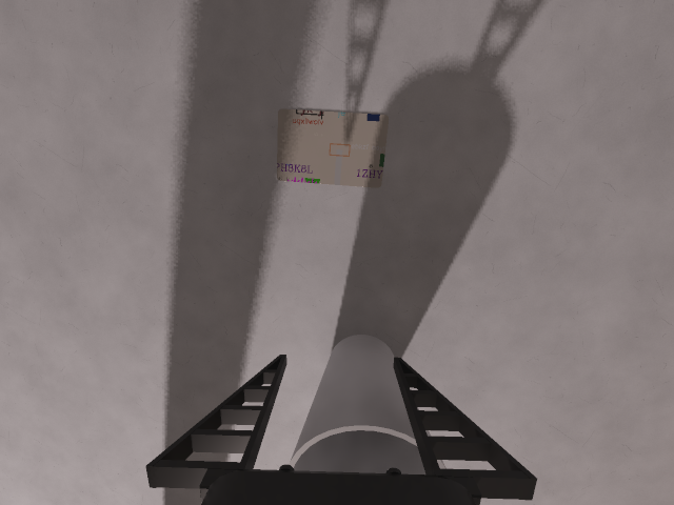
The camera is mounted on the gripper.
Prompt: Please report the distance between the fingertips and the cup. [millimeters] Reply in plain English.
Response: Straight-line range from the fingertips to the cup: 25 mm.

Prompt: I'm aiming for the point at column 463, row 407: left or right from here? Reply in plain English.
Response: In this image, the point at column 463, row 407 sits on the gripper's right.

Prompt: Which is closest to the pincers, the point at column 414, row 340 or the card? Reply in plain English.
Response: Between the point at column 414, row 340 and the card, the closer to the fingers is the point at column 414, row 340.

